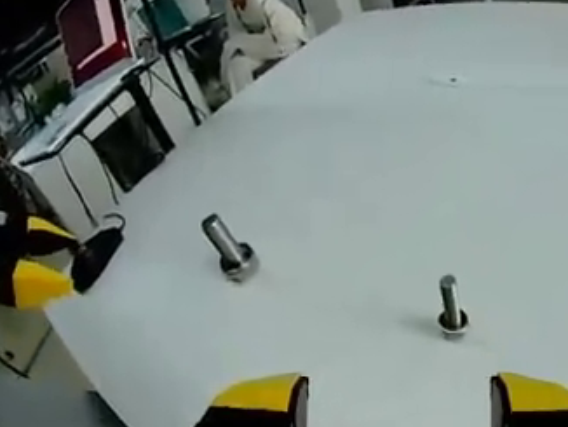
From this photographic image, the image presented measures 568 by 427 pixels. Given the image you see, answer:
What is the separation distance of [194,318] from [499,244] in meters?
0.285

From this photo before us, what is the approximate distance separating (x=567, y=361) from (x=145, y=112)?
99.0 centimetres

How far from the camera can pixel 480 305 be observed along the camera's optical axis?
23.0 cm

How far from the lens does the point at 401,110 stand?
477 mm

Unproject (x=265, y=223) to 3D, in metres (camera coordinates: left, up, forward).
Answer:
(0.020, -0.011, 0.405)

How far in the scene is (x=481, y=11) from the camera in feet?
2.474

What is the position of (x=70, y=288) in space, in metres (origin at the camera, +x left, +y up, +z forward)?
(0.344, -0.110, 0.501)

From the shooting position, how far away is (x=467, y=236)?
10.96 inches

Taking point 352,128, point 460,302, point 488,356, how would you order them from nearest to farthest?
1. point 488,356
2. point 460,302
3. point 352,128

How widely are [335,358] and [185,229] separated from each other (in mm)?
285

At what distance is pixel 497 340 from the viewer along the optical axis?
20.4cm

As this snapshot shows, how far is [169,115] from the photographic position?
243.8cm

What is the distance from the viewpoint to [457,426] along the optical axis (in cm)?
17.8

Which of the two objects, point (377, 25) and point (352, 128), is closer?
point (352, 128)

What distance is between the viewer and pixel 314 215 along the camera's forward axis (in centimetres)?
38.2

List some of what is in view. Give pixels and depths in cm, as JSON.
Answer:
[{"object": "person", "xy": [251, 11], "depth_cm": 228.2}, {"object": "thinner threaded stud", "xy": [448, 305], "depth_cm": 20.2}]

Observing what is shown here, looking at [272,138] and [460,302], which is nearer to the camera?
[460,302]

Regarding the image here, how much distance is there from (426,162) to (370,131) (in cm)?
11.4
